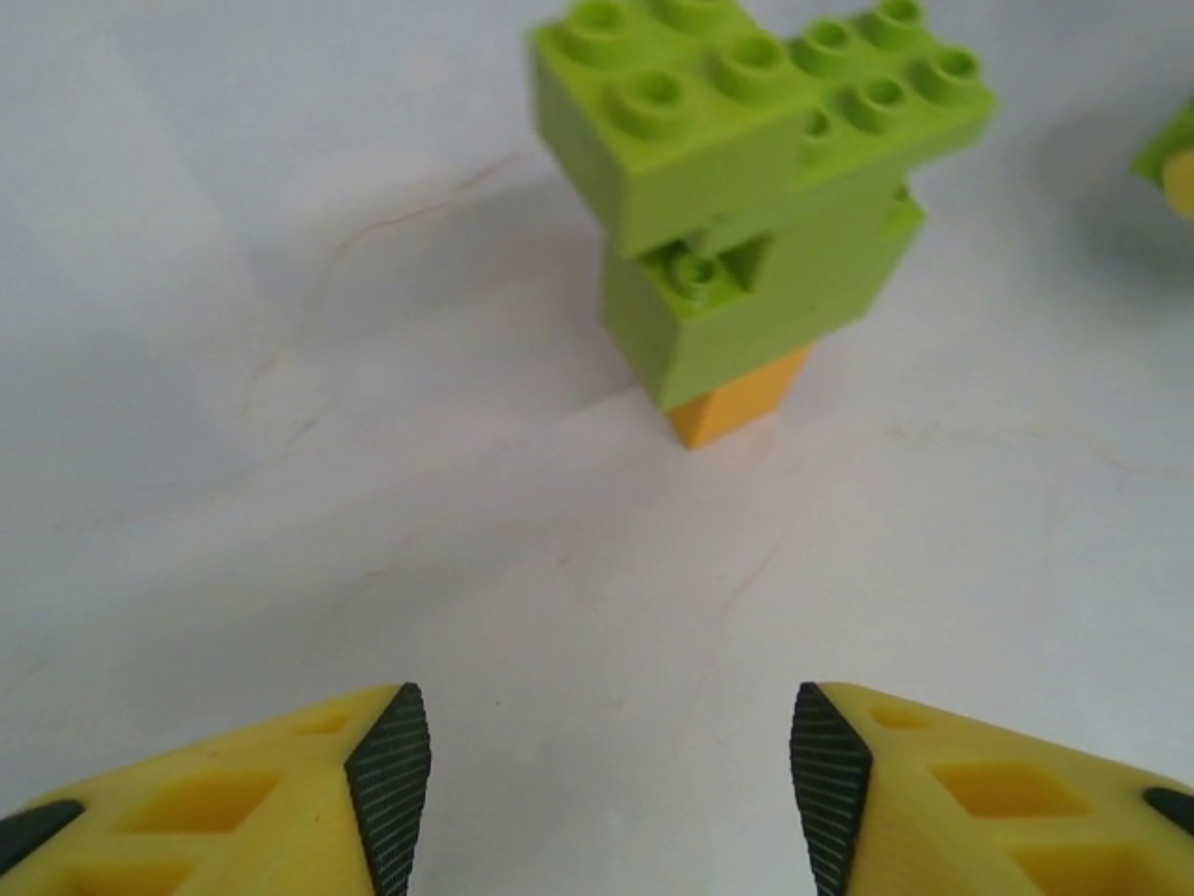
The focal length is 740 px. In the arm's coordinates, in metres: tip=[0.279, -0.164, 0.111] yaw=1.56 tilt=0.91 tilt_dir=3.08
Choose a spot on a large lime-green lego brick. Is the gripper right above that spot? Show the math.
Large lime-green lego brick: pixel (674, 107)
Going straight down, the gripper lands at: (583, 764)
Offset right in the picture ≈ 0.008 m
Offset up in the picture ≈ 0.076 m
Picture right, in the arm's axes = (cos(yaw), sin(yaw)) = (cos(1.56), sin(1.56)) = (0.011, 1.000)
Picture up, in the arm's axes = (-sin(yaw), cos(yaw)) = (-1.000, 0.011)
Move = offset right × picture right + offset up × picture up = 0.008 × (0.011, 1.000) + 0.076 × (-1.000, 0.011) = (-0.076, 0.009) m
Target = tip + move = (0.279, -0.164) + (-0.076, 0.009) = (0.203, -0.155) m
Length of the move = √((-0.076)² + 0.009²) = 0.077 m
Lined up (within 0.02 m)? 0.077 ≥ 0.02, so no
